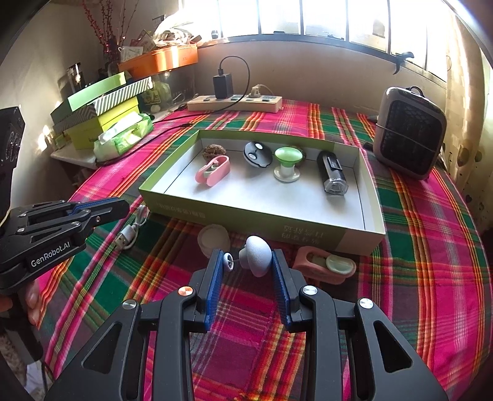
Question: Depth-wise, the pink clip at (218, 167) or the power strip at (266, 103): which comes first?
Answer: the pink clip

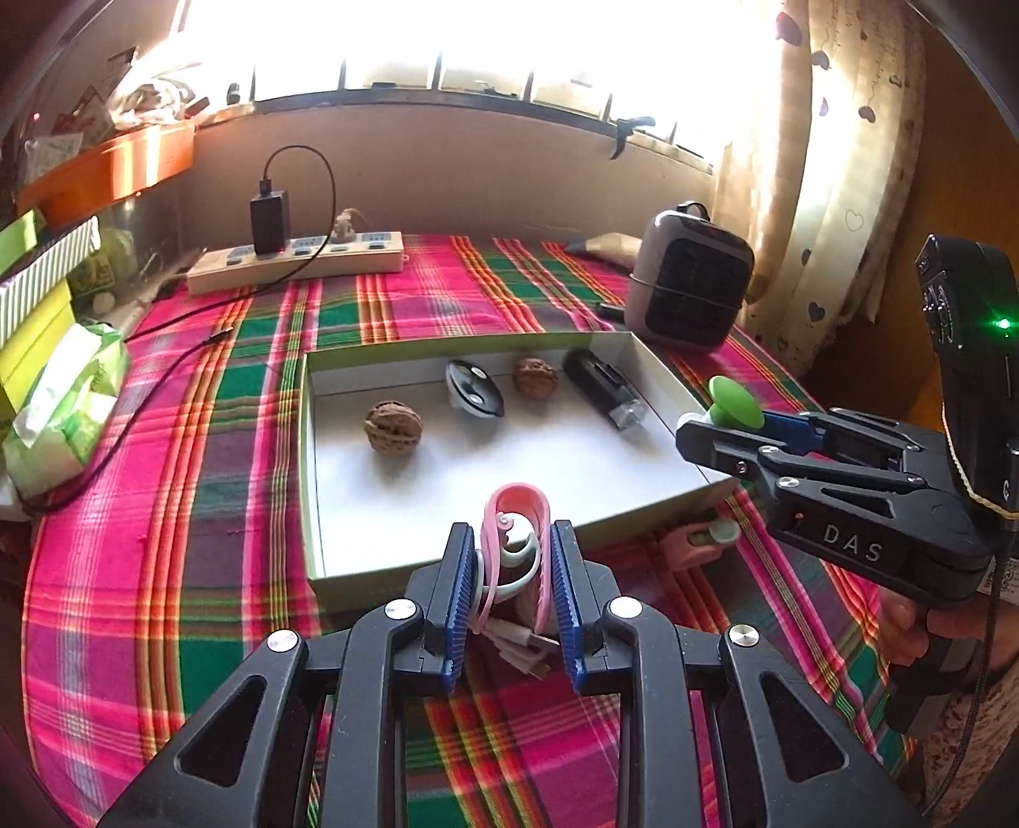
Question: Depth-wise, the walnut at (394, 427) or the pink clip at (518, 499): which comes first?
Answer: the pink clip

